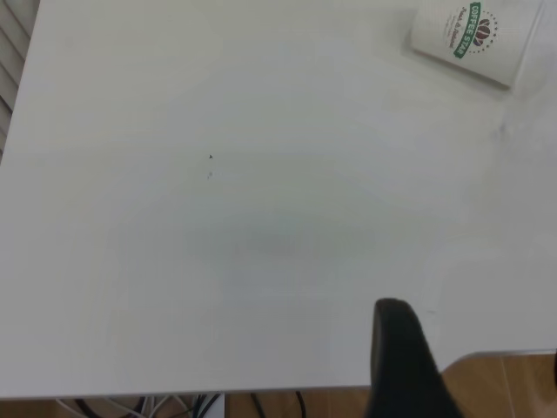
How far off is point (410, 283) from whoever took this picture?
Approx. 492 millimeters

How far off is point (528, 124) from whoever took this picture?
Approx. 564 millimeters

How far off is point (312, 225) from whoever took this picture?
Approx. 520 millimeters

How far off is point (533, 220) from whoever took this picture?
Approx. 516 millimeters

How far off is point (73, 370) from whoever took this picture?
Approx. 465 millimeters

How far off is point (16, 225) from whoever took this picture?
Approx. 526 millimeters

